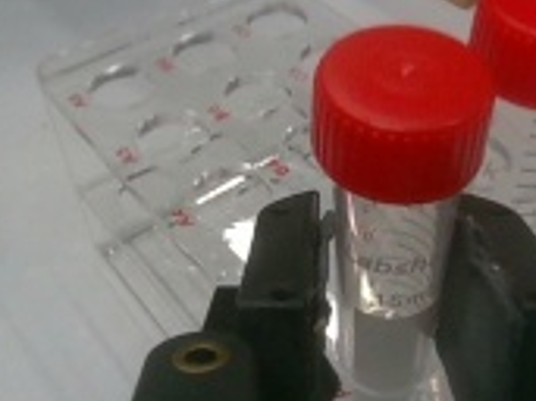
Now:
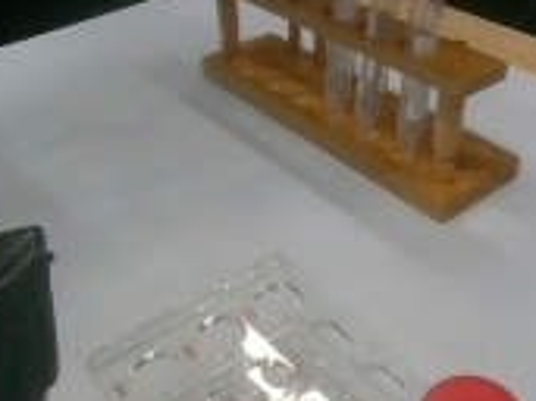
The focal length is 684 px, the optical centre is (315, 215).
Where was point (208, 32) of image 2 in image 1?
out of view
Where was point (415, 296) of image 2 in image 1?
hidden
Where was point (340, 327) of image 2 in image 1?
hidden
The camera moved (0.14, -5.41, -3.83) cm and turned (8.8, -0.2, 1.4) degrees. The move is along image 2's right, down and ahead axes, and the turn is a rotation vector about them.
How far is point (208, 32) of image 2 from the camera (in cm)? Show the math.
Same point in image 1: out of view, so can't triangulate
Depth: about 58.0 cm
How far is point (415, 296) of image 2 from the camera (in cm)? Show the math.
Same point in image 1: hidden, so can't triangulate
Depth: about 33.3 cm
